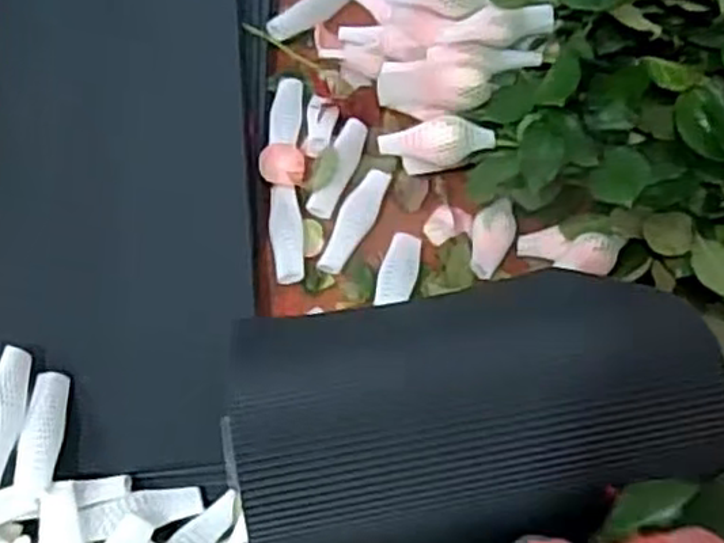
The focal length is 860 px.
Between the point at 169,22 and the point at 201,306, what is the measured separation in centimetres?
27.0

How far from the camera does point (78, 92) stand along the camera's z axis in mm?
657

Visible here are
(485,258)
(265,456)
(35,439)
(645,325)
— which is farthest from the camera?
(485,258)

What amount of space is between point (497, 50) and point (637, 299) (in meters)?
0.30

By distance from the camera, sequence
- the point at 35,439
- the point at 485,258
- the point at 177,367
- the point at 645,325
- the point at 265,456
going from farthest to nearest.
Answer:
the point at 485,258 → the point at 177,367 → the point at 35,439 → the point at 645,325 → the point at 265,456

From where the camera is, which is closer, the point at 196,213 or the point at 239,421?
the point at 239,421

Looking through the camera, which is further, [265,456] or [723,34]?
[723,34]

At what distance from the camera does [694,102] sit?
0.60m

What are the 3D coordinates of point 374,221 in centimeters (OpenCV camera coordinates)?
(0.9, -3.7, 64.8)

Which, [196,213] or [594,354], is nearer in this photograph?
[594,354]

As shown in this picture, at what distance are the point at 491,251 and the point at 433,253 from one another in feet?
0.14

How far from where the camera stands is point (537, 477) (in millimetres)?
362

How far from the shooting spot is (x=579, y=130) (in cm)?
60.5

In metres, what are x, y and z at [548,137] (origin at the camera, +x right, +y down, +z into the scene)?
(0.128, -0.092, 0.591)

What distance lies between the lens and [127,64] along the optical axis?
68.1 cm

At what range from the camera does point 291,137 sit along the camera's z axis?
69.2cm

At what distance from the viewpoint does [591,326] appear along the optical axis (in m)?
0.39

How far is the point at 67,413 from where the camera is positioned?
52.9 centimetres

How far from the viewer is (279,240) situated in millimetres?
628

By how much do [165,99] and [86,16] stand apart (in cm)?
10.8

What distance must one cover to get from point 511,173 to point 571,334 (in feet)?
0.75

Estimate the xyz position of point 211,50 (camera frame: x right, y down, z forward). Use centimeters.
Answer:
(-12.4, -18.1, 70.5)

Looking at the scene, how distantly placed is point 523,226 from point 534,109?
0.09 meters
